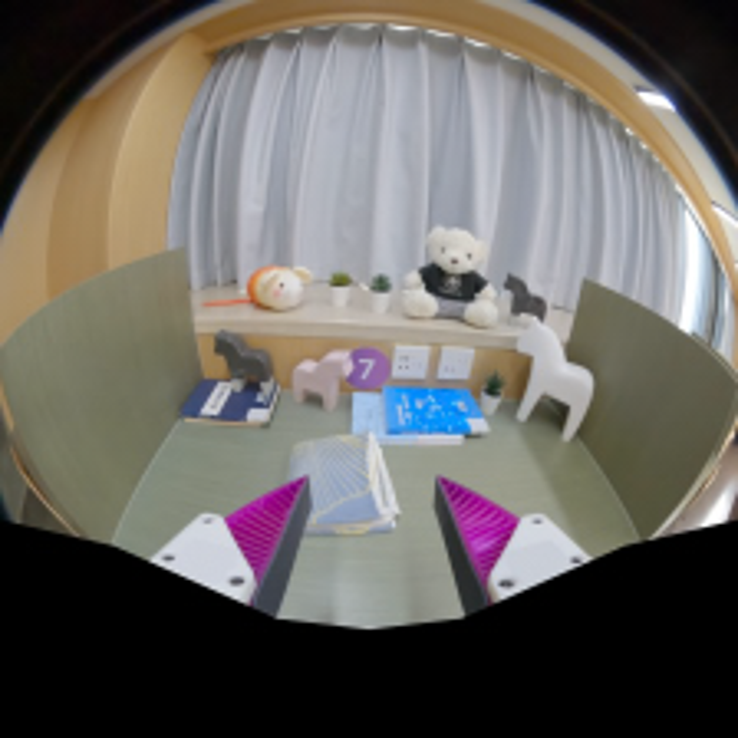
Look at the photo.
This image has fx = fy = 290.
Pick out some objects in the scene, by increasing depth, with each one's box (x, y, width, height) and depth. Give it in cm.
- folded light blue cloth: [287, 435, 112, 99], 47.4 cm
- white horse figurine: [517, 316, 76, 125], 58.8 cm
- dark gray horse figurine: [214, 329, 59, 60], 62.8 cm
- dark blue book: [181, 379, 99, 46], 63.0 cm
- pink horse figurine: [293, 349, 60, 63], 64.5 cm
- blue book: [382, 385, 106, 50], 66.6 cm
- orange and white plush toy: [204, 267, 109, 43], 66.6 cm
- blue book: [353, 392, 112, 53], 68.8 cm
- white teddy bear: [402, 227, 95, 102], 69.8 cm
- small potted plant: [481, 369, 23, 46], 69.8 cm
- dark gray horse figurine: [504, 273, 43, 50], 70.4 cm
- white wall socket: [392, 346, 36, 33], 70.6 cm
- white wall socket: [438, 346, 36, 33], 71.1 cm
- purple round sign: [346, 346, 46, 43], 71.7 cm
- small potted plant: [369, 273, 23, 40], 72.7 cm
- small potted plant: [329, 270, 24, 36], 75.8 cm

